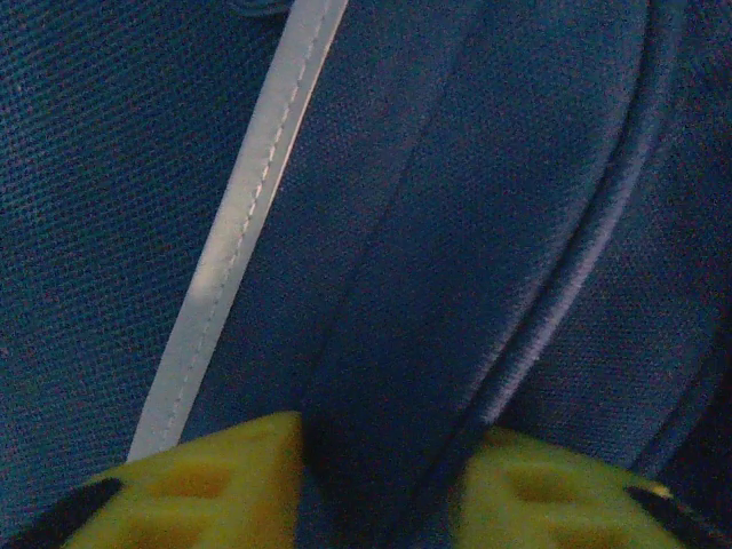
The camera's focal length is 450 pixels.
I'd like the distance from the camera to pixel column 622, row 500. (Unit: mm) 60 millimetres.
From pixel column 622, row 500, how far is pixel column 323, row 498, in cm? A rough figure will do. 6 centimetres.
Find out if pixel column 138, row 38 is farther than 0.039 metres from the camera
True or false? True.
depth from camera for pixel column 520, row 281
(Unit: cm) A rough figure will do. 7 centimetres.
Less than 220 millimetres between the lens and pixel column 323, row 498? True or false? True.
